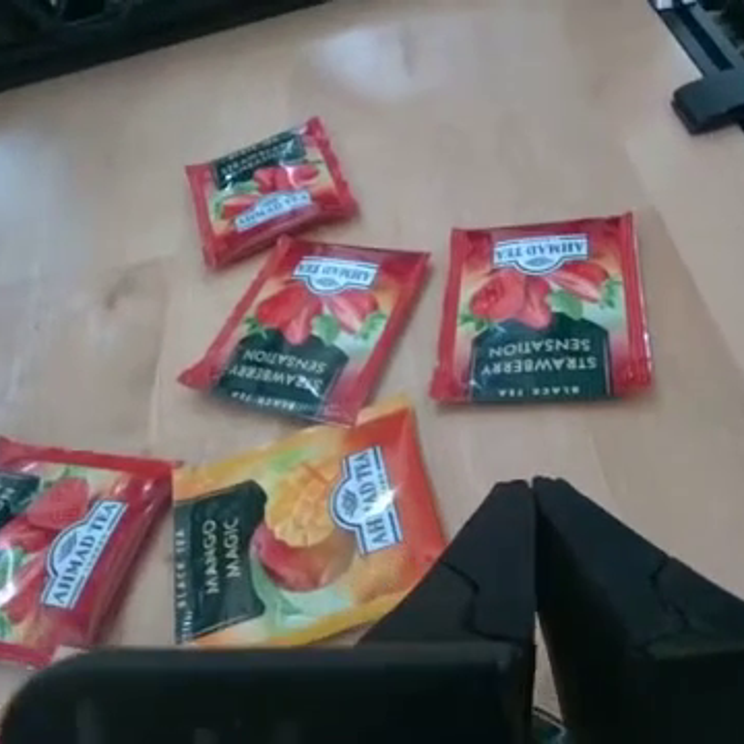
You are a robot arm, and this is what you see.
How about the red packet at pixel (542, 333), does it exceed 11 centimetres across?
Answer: no
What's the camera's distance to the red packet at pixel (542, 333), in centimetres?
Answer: Estimated at 20.8 centimetres.
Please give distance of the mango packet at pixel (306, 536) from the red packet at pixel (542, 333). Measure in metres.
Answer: Approximately 0.092 metres.
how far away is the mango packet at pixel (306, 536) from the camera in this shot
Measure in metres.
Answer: The camera is 0.185 metres from the mango packet at pixel (306, 536).
